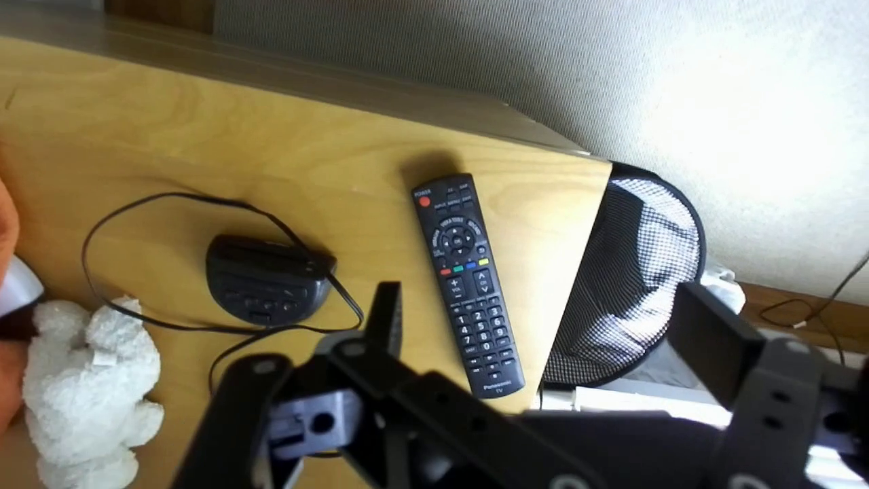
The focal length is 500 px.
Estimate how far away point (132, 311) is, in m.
0.42
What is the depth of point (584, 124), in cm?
112.3
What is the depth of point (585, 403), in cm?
86.1
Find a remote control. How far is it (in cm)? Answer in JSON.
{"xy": [468, 285], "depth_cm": 41.4}
